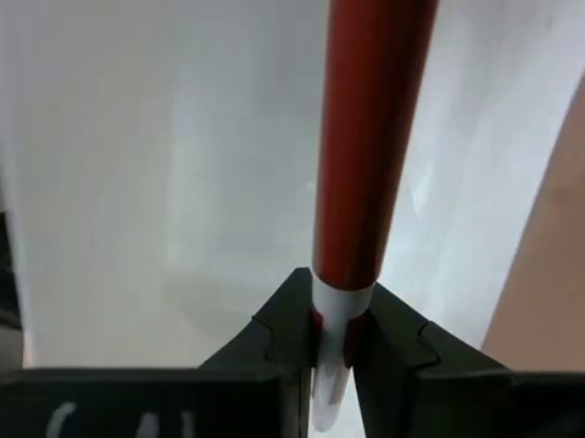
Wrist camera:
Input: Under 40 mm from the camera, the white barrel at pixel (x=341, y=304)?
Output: No
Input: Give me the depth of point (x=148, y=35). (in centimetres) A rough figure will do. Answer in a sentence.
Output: Point (x=148, y=35) is at a depth of 16 cm.
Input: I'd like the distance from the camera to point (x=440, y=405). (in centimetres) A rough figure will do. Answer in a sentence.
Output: The camera sees point (x=440, y=405) at a depth of 5 cm.
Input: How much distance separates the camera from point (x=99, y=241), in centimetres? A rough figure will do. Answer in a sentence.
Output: The distance from the camera to point (x=99, y=241) is 19 cm.
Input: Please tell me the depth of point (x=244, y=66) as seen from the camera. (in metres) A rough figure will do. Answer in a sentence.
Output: The z-distance from the camera to point (x=244, y=66) is 0.15 m.
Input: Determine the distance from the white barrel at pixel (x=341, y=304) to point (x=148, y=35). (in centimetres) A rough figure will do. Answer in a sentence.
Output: Between the white barrel at pixel (x=341, y=304) and point (x=148, y=35), the distance is 14 cm.
